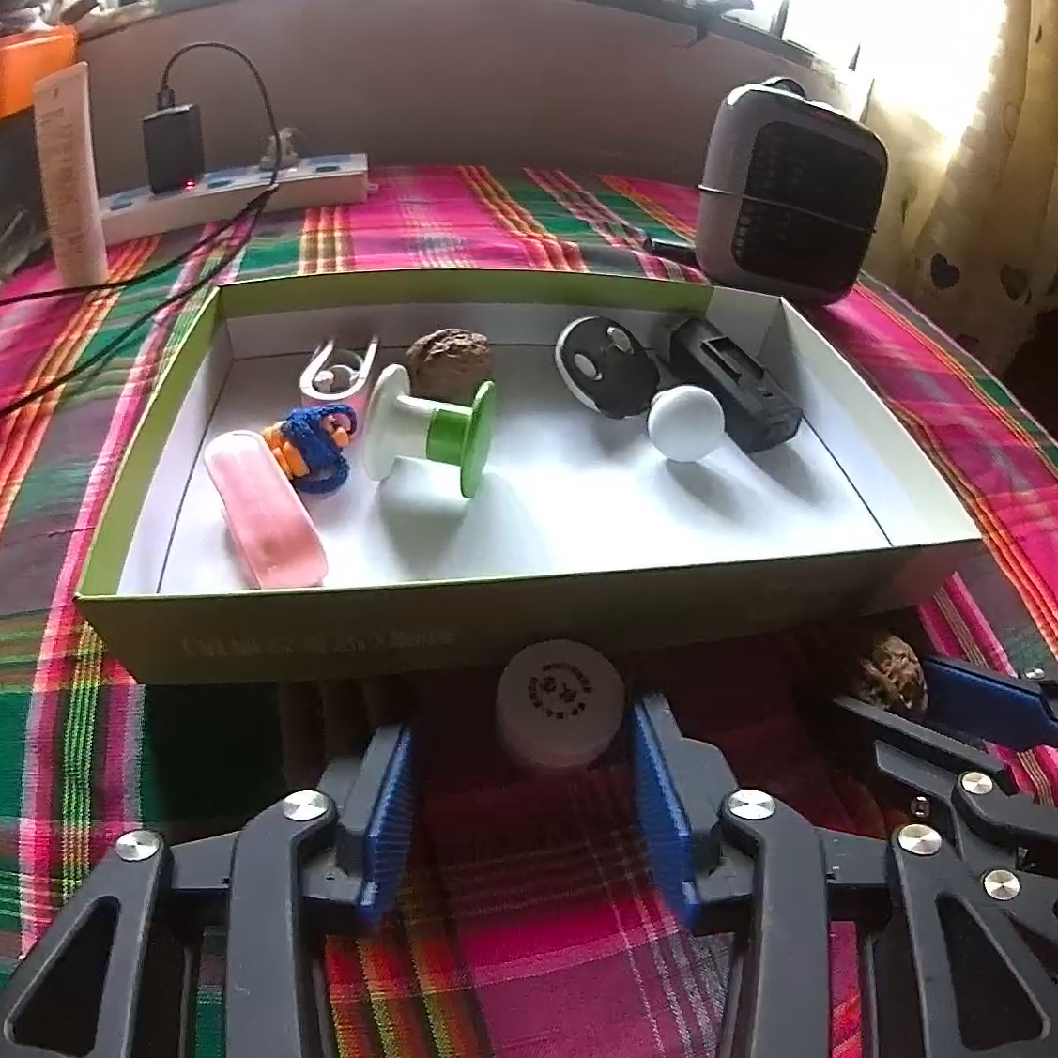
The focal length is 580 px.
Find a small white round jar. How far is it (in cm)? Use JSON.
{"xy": [561, 703], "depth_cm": 11.7}
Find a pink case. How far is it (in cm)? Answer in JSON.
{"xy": [264, 511], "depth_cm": 12.5}
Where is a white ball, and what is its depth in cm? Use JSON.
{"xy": [686, 421], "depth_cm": 17.9}
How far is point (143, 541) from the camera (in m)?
0.124
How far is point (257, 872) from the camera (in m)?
0.063
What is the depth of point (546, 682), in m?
0.119
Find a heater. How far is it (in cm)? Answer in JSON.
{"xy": [789, 191], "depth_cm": 25.7}
